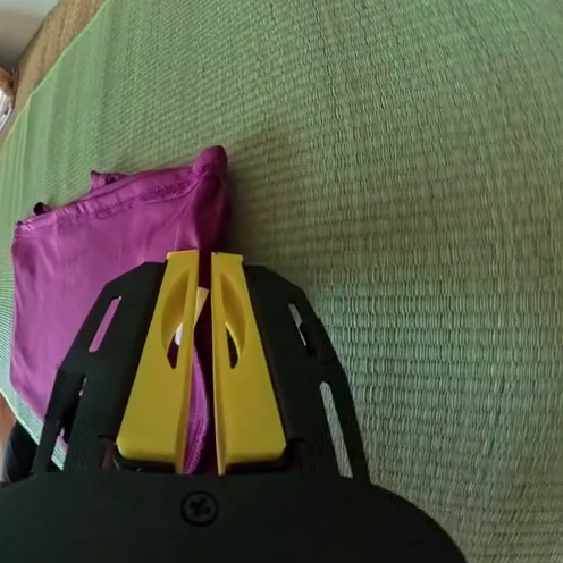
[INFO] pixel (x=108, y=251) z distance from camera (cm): 24
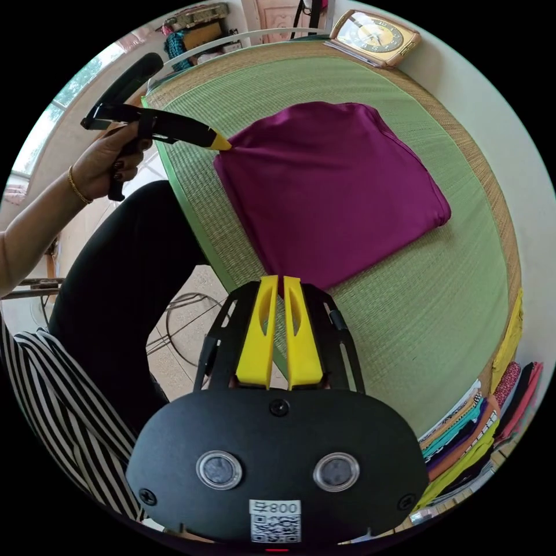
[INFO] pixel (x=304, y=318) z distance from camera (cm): 8
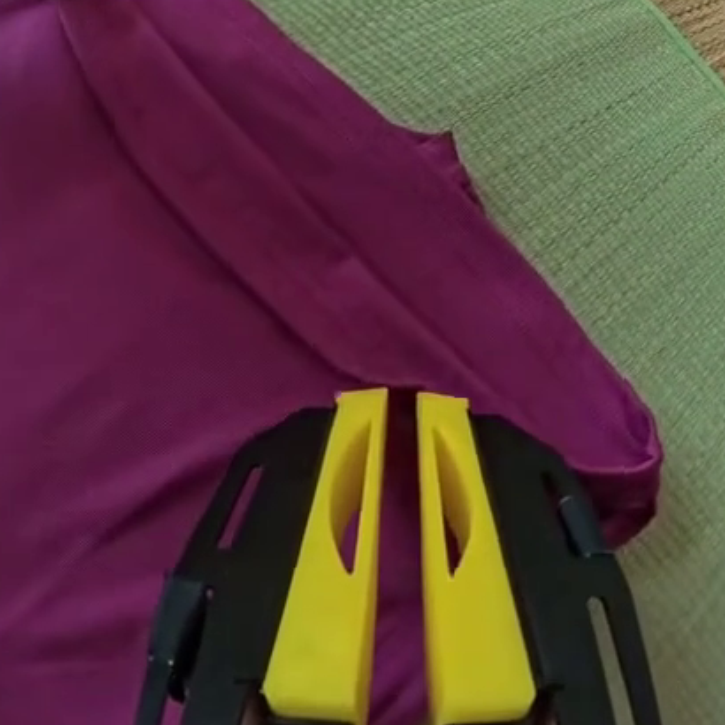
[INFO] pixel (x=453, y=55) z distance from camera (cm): 23
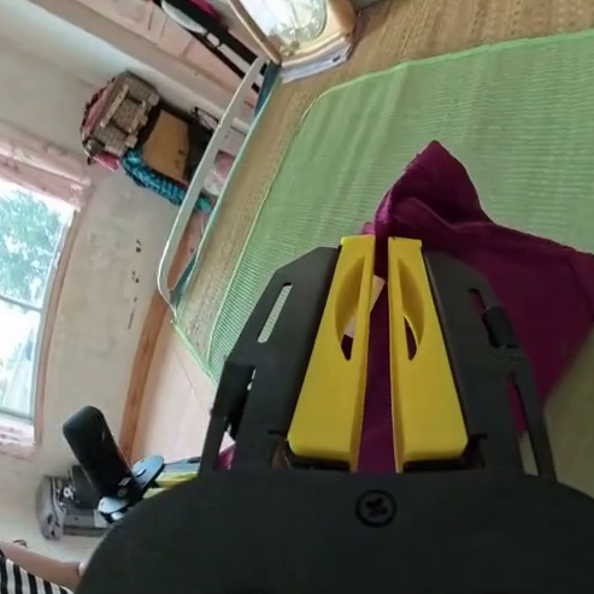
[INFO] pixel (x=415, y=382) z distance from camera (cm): 7
